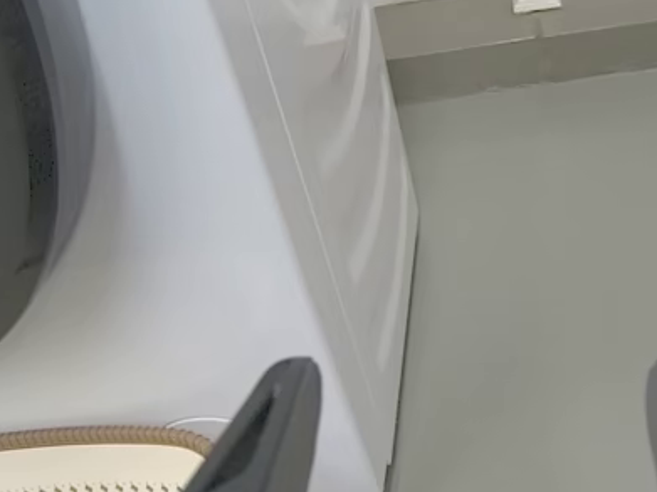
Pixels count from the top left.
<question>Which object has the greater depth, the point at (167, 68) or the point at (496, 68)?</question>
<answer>The point at (496, 68).</answer>
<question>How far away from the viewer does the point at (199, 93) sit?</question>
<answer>0.433 m.</answer>
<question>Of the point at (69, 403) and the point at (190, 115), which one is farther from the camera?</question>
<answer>The point at (69, 403).</answer>
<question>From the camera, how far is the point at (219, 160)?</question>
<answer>0.456 m.</answer>
